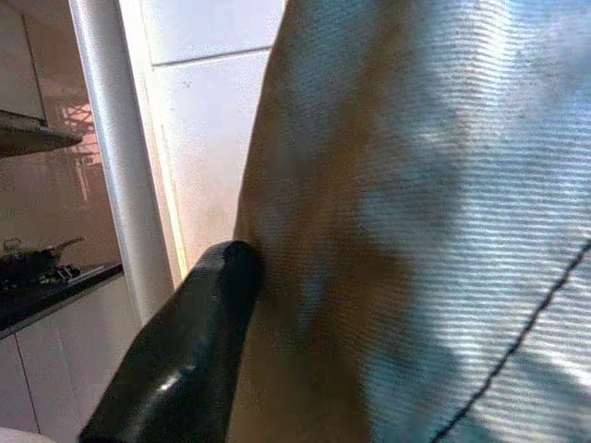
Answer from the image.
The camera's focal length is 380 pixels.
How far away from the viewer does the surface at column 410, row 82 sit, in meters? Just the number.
0.063
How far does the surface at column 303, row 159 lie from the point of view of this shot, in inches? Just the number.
3.3
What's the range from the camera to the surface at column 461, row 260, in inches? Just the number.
2.5
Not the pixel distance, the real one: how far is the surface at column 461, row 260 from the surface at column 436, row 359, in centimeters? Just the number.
1.7
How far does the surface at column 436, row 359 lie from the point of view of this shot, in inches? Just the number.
2.5
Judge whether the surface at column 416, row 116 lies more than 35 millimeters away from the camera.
yes
